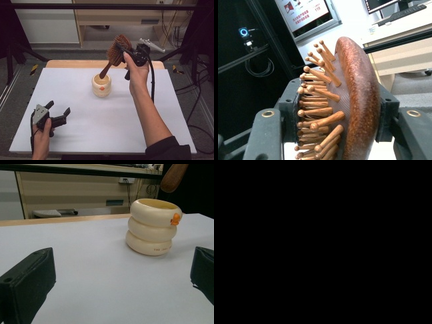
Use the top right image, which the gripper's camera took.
(1) closest to cam between the point at 386,100 and the point at 253,59?
Solution: The point at 386,100.
(2) closest to cam between the bristle pins @ 312,110 and the point at 359,129?
Solution: The point at 359,129.
(3) closest to cam between the point at 278,33 and the point at 229,55?
Solution: The point at 229,55.
(4) Judging from the image, how far is the point at 386,100 from the bristle pins @ 312,110?
Solution: Approximately 4.3 centimetres.
